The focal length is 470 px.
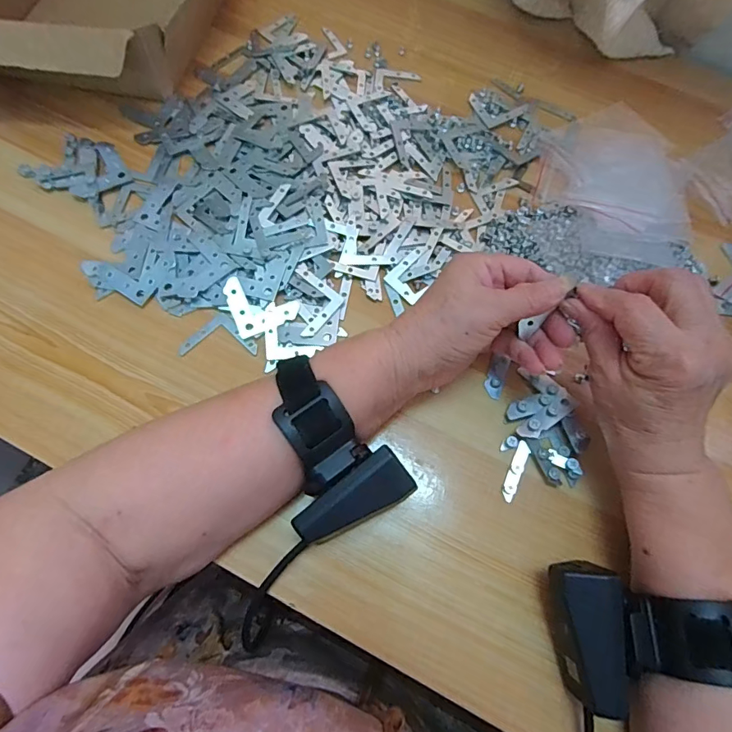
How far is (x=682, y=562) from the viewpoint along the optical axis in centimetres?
23.8

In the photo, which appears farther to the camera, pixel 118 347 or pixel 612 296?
pixel 118 347

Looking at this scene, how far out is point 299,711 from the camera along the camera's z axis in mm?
186

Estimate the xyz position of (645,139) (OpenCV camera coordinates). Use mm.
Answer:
(246, -200, 411)

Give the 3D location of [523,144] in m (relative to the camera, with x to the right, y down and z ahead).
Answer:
(0.140, -0.197, 0.415)

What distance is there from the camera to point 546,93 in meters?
0.44

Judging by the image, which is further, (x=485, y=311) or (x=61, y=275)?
(x=61, y=275)

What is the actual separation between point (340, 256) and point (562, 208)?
19.0cm

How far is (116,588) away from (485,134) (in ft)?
1.42

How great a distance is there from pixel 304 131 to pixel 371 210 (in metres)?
0.10

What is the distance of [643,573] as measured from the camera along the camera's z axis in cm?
25.1

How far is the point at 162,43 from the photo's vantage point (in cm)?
38.3

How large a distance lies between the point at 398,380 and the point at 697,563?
6.99 inches

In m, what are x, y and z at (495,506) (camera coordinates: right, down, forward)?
(0.083, 0.090, 0.300)

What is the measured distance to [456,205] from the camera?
386 mm

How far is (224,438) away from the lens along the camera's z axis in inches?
9.59

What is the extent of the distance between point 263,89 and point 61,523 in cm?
39.2

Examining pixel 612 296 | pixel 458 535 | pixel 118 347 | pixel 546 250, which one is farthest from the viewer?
pixel 546 250

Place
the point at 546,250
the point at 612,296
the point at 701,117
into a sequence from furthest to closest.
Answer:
the point at 701,117, the point at 546,250, the point at 612,296

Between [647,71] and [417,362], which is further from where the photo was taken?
[647,71]

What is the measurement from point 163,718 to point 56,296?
0.994ft

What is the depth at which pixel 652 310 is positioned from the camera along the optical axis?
242 millimetres

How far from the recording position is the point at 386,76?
44.3 centimetres
